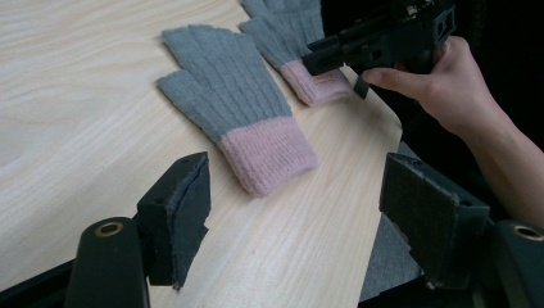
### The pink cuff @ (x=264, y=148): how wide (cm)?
5.0 centimetres.

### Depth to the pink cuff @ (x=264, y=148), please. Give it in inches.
8.2 inches.

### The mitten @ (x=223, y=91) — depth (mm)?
222 millimetres.

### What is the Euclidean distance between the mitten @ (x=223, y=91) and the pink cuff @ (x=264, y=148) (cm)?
5.8 centimetres.

